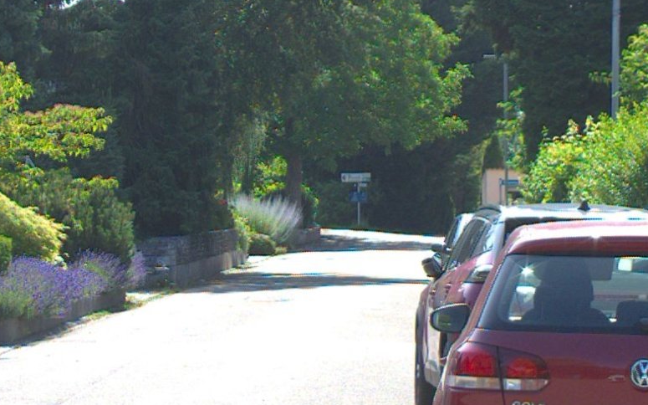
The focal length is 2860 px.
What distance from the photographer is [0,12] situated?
53.3m

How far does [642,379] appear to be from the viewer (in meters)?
11.3

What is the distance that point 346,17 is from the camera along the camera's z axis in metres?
63.2

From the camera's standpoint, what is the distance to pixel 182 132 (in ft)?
190

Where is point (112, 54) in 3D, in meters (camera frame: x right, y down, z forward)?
(-4.20, -2.91, 56.83)

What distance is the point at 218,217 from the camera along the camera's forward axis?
56993mm

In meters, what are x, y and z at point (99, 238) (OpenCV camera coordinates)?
(-3.26, 0.51, 41.52)

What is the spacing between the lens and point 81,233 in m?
37.0

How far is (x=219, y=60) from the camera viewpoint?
5722 centimetres

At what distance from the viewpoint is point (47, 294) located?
105 feet

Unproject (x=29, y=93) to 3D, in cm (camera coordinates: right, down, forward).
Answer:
(-452, -168, 4392)

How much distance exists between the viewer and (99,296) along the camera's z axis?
3778 cm
